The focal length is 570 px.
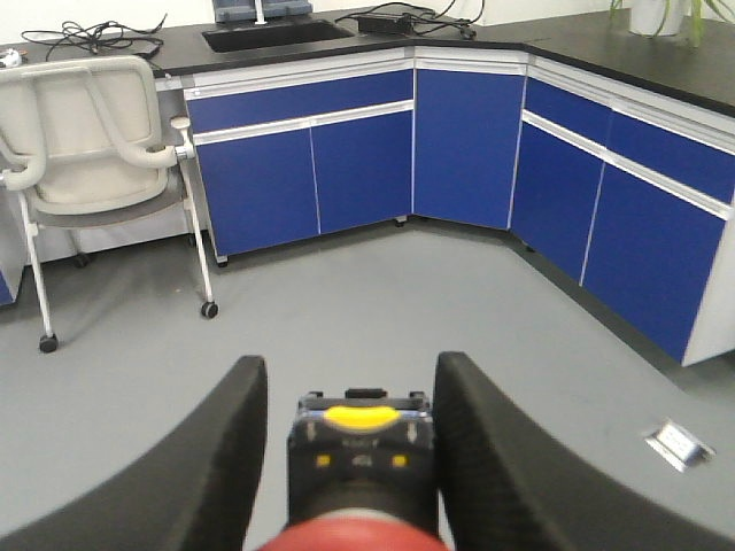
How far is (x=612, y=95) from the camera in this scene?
59.22 inches

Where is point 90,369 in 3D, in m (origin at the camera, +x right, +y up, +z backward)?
(-0.778, -0.349, -1.677)

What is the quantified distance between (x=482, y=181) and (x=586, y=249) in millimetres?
485

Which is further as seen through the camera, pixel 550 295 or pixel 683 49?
pixel 550 295

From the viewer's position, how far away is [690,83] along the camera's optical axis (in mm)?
1325

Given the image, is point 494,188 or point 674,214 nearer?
point 674,214

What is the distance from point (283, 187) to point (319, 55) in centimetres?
46.7

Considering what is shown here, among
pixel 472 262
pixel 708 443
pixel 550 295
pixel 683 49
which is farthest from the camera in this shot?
pixel 472 262

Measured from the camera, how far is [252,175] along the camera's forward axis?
1.949 meters

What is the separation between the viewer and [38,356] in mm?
1739

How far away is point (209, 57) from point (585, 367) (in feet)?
4.746

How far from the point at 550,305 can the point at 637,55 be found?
2.508 ft

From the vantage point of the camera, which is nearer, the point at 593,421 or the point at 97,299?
the point at 593,421

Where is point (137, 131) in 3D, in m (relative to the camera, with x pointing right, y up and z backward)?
(-0.599, 0.327, -1.567)

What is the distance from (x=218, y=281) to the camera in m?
2.032

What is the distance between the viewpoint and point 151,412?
1.515 m

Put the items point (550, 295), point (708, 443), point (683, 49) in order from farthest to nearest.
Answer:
point (550, 295) > point (683, 49) > point (708, 443)

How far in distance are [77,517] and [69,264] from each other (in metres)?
2.391

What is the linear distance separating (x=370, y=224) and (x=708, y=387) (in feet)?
4.238

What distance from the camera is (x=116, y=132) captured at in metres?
1.520

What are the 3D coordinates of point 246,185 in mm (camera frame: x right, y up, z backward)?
(-376, 225, -1959)

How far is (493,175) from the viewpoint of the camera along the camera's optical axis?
2.061 m

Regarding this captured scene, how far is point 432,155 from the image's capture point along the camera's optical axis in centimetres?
211.9
